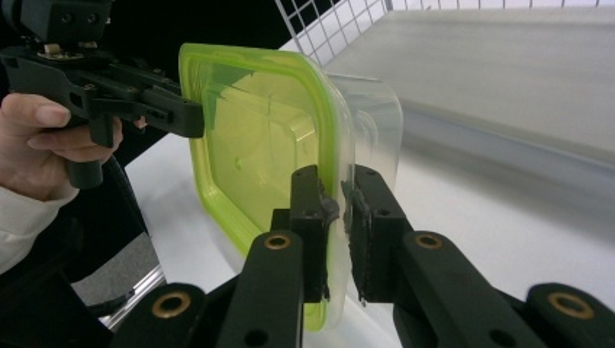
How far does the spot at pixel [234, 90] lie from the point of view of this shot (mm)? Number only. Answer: 186
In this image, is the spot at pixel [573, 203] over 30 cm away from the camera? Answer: No
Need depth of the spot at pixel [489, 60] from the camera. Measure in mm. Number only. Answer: 277
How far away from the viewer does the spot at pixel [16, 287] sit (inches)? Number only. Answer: 13.8
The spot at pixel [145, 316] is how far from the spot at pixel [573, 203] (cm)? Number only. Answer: 23.0
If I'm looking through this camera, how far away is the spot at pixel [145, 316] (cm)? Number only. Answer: 5.0
